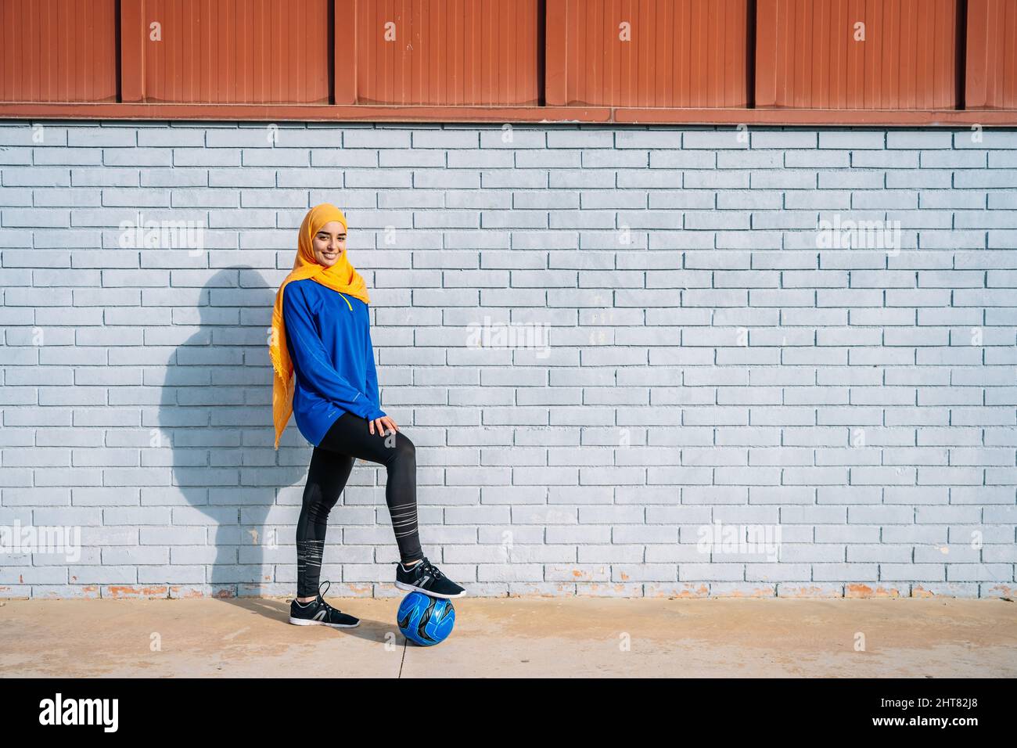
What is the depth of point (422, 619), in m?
4.430
